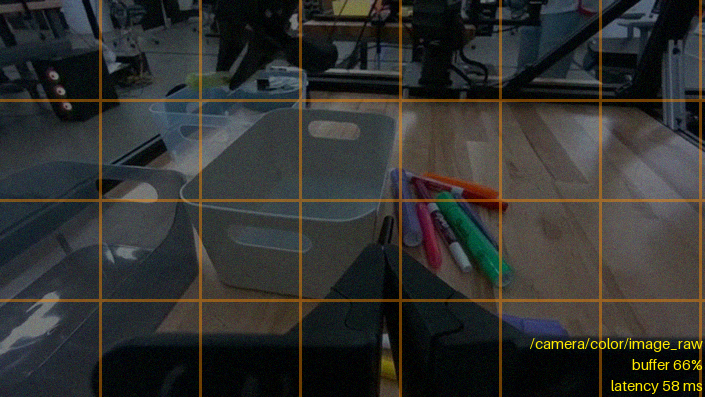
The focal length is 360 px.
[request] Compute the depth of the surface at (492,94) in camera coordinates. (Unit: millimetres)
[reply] 785
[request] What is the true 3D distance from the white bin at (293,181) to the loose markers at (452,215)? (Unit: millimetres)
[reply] 196
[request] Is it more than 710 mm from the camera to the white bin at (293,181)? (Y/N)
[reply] N
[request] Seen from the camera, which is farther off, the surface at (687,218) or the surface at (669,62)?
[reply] surface at (669,62)
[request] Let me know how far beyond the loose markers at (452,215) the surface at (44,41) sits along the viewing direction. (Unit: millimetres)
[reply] 2864
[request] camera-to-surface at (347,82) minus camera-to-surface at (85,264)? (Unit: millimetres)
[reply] 538
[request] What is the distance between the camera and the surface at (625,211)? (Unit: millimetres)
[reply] 404
